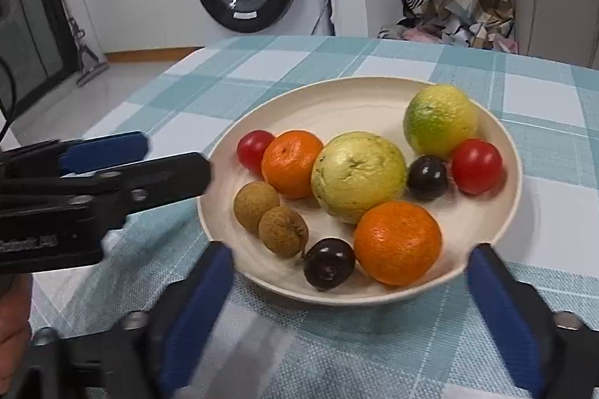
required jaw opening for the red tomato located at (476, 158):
3cm
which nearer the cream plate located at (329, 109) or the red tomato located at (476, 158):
The red tomato
